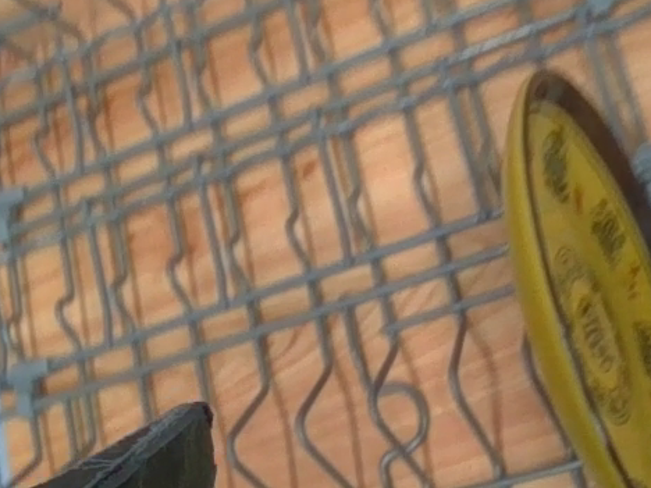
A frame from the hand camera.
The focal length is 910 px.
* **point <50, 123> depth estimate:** 46.7 centimeters
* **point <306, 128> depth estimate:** 40.5 centimeters
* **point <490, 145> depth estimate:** 36.6 centimeters
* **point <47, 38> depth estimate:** 47.8 centimeters
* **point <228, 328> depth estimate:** 39.9 centimeters
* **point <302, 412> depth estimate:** 36.8 centimeters
